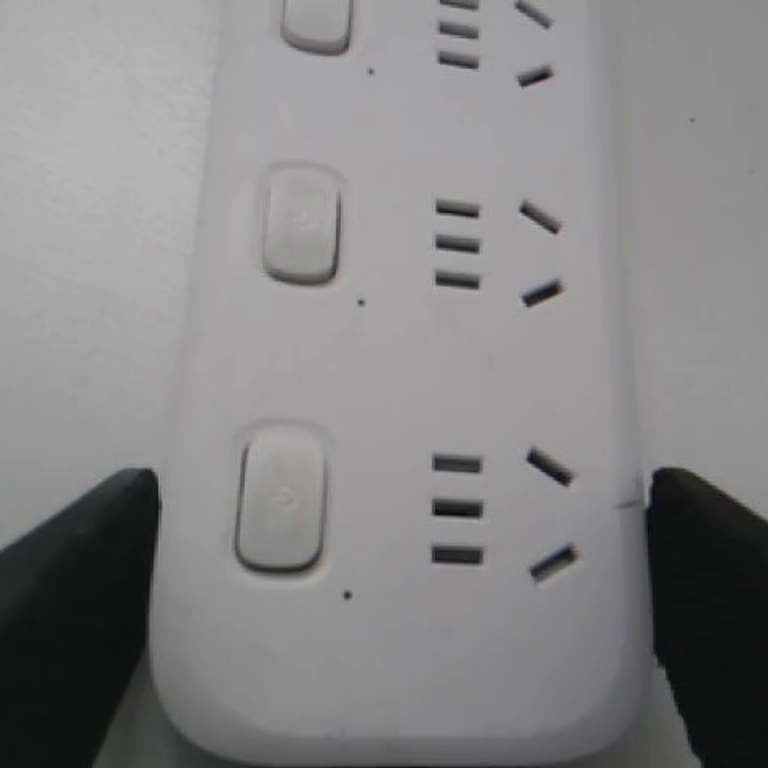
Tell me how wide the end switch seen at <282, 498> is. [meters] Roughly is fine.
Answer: about 0.01 m
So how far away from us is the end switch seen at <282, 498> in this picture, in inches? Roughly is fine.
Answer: about 4 in
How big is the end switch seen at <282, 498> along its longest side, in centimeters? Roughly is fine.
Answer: about 2 cm
